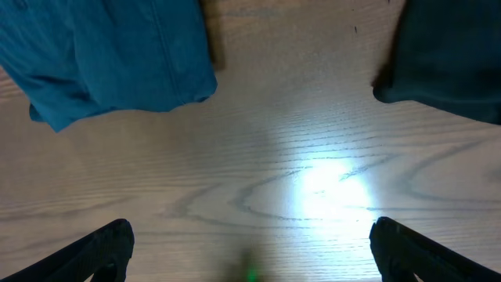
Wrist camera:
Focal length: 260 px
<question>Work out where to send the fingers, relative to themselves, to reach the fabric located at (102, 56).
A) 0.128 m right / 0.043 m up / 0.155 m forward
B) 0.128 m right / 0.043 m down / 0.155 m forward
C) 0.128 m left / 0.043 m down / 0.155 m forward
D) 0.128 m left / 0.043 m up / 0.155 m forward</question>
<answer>D) 0.128 m left / 0.043 m up / 0.155 m forward</answer>
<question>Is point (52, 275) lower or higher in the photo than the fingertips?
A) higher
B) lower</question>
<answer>B) lower</answer>
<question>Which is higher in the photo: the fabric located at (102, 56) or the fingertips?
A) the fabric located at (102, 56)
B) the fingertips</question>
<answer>A) the fabric located at (102, 56)</answer>
